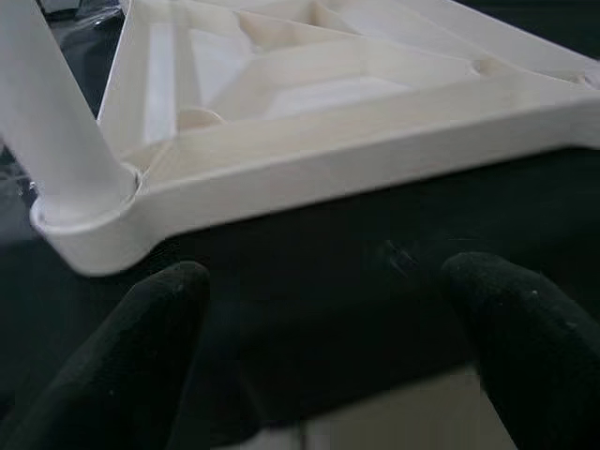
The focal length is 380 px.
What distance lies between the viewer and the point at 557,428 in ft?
0.201

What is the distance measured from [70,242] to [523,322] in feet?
0.589

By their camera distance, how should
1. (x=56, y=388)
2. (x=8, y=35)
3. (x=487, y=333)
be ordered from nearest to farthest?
1. (x=56, y=388)
2. (x=487, y=333)
3. (x=8, y=35)

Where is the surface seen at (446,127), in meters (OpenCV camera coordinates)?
(0.077, -0.052, 0.207)

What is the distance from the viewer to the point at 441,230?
0.592 ft

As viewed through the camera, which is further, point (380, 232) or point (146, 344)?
point (380, 232)

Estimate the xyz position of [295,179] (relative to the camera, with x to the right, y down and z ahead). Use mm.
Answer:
(-5, -22, 189)

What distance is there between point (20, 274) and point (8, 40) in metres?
0.103

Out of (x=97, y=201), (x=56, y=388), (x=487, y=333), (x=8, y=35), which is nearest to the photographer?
(x=56, y=388)

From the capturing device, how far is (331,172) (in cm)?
19.2

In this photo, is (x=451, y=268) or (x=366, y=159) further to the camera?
(x=366, y=159)

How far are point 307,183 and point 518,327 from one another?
13.3 cm

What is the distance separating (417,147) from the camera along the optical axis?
206 mm

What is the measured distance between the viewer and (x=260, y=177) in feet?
0.600

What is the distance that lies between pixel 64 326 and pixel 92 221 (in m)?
0.047

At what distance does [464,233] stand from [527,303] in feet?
0.369

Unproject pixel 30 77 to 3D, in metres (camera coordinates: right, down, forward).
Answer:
(-0.098, -0.052, 0.135)

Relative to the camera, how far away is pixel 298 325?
166mm

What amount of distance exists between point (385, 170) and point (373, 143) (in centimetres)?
1.8

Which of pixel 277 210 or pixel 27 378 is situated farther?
pixel 277 210

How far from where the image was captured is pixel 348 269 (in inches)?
6.88

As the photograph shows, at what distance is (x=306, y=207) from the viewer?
19.6cm

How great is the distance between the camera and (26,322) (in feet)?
0.523
